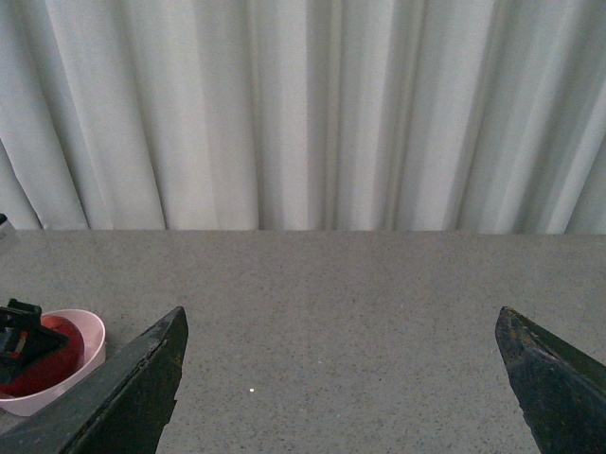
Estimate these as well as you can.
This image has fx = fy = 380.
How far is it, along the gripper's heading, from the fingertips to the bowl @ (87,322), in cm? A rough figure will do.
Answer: 25
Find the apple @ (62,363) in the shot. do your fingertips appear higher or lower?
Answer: Higher
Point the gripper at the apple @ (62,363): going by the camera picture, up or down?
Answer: down
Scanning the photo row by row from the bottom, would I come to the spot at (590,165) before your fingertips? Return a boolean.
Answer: False
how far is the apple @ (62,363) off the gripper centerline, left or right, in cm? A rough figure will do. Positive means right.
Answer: -25
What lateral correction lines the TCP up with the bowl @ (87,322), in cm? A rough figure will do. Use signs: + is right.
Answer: -26
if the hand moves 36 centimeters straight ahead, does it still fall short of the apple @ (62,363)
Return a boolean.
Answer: False
